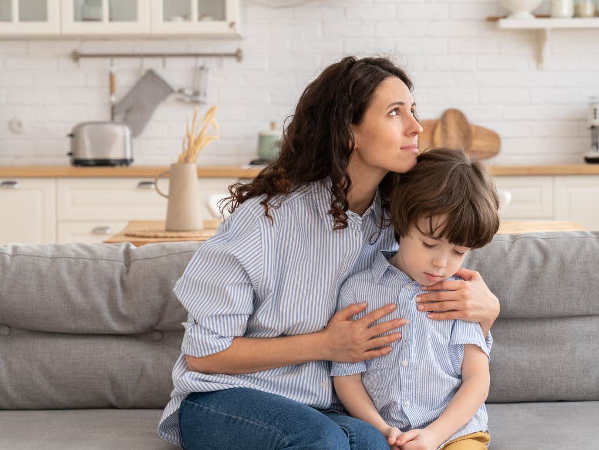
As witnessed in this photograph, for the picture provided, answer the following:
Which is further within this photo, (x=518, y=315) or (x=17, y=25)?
(x=17, y=25)

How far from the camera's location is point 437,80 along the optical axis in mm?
4783

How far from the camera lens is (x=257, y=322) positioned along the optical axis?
1551mm

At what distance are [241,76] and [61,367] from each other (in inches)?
129

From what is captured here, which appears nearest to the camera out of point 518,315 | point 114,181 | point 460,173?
point 460,173

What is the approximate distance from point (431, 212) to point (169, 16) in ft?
11.2

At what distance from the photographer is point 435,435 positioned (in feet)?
4.68

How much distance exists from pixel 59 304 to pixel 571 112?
3760 mm

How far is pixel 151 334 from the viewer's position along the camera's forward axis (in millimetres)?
1851

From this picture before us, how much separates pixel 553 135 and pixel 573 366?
3.25m

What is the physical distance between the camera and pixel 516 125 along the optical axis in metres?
4.80

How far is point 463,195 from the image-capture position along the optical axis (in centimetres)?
146

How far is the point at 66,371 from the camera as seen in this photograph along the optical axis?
1795mm

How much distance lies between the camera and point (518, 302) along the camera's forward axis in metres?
1.78

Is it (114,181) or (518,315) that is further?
(114,181)

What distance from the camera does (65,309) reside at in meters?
1.79

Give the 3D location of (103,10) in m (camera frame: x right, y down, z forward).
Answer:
(-1.08, -1.18, 4.53)

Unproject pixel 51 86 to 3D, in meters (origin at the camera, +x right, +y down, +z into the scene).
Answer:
(-1.46, -0.81, 4.87)

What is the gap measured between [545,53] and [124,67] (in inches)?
97.5

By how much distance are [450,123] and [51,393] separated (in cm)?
343

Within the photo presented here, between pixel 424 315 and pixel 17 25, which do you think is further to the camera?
pixel 17 25

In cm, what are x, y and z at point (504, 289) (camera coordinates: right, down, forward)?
(45, 14, 177)

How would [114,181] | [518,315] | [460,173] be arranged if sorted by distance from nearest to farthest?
[460,173] → [518,315] → [114,181]
